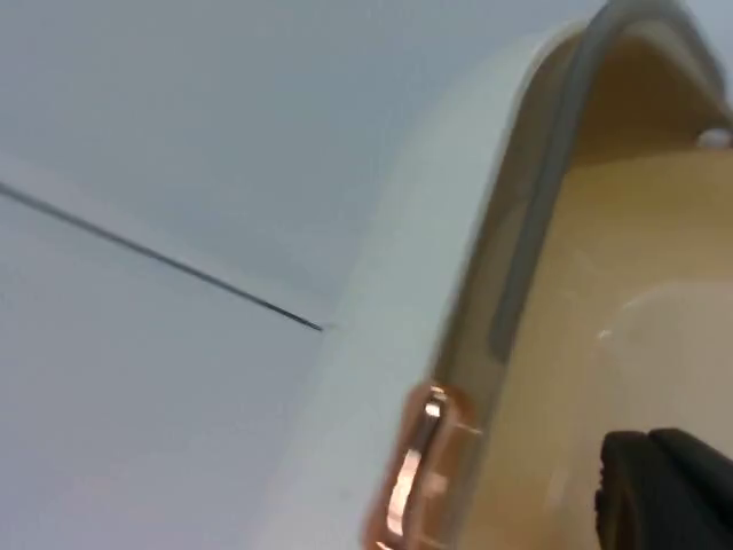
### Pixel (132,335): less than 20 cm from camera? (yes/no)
No

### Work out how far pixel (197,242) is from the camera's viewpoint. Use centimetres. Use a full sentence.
Along the camera's viewing axis, pixel (197,242) is 39.7 cm out.

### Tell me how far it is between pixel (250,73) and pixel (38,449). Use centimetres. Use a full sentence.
Measured point to point, pixel (250,73) and pixel (38,449) are 23.2 cm apart.

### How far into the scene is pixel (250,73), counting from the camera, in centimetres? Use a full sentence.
Seen from the camera, pixel (250,73) lies at a depth of 38.2 cm.

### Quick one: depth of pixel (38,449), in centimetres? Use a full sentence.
From where the picture was taken, pixel (38,449) is about 38.0 cm away.

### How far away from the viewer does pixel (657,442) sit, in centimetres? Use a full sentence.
Seen from the camera, pixel (657,442) lies at a depth of 11.2 cm.

